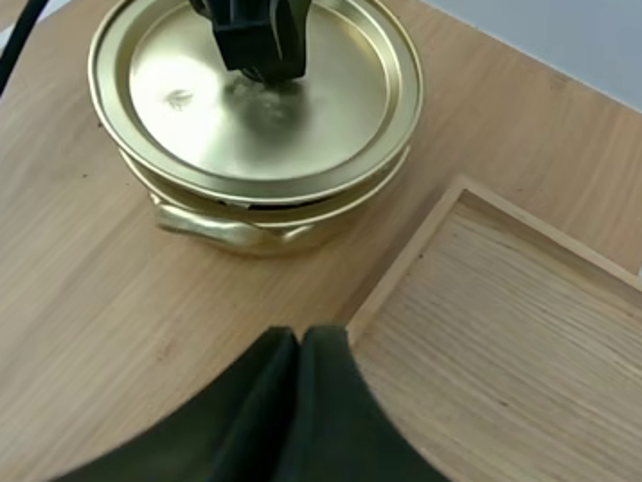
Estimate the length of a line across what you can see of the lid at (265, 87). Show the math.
True size ≈ 17.2 cm
Edges: (90, 85), (421, 89)
Size in the image = sqrt((421 - 90)^2 + (89 - 85)^2) = 331 px
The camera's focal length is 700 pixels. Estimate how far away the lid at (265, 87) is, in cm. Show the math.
Distance from the camera = focal length * true size / size in the image = 700 * 17.2 / 331 = 36.4 cm
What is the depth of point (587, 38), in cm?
49.3
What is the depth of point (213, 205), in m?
0.327
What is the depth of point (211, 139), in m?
0.344
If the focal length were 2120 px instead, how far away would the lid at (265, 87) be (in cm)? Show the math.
Distance from the camera = focal length * true size / size in the image = 2120 * 17.2 / 331 = 110.2 cm
